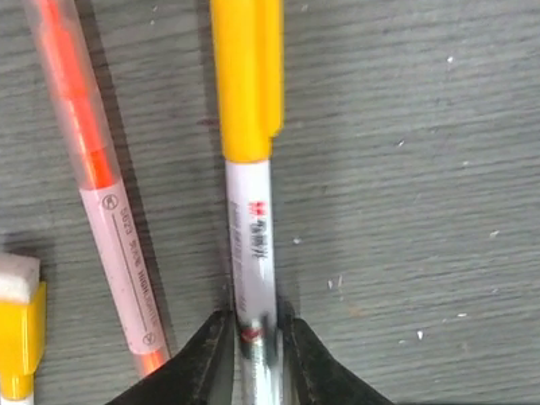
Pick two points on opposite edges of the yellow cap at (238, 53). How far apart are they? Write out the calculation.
True size ~ 1.4 cm
Edge pixels: (214, 55), (281, 50)
Apparent size = sqrt((281 - 214)**2 + (55 - 50)**2) = 67 px
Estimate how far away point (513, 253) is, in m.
0.145
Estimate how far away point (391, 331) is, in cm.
15.6
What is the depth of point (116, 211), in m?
0.122
